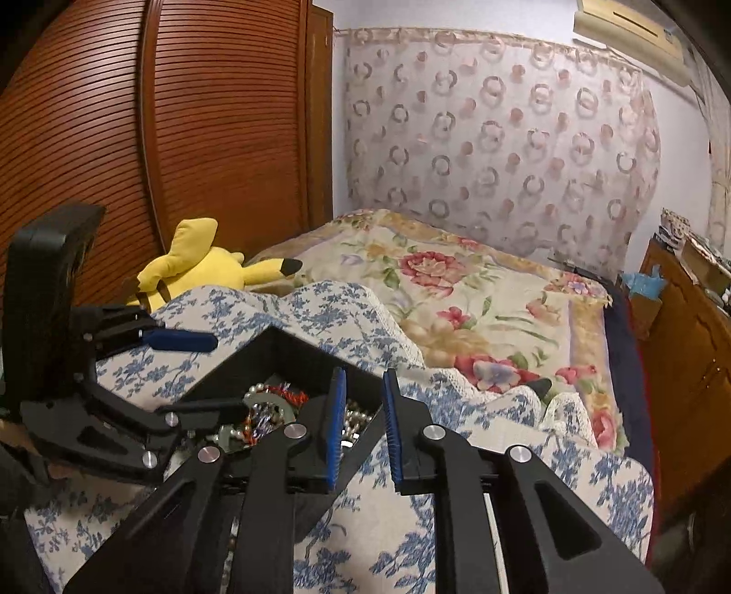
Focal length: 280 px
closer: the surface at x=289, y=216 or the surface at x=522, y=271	The surface at x=522, y=271.
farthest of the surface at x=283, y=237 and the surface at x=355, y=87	The surface at x=355, y=87.
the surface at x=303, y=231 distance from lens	1.3 metres.
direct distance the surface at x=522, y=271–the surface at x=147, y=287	1.3 metres.
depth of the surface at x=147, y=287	0.5 metres.
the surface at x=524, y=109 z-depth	1.2 metres.
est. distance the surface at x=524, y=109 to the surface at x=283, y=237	1.7 metres.
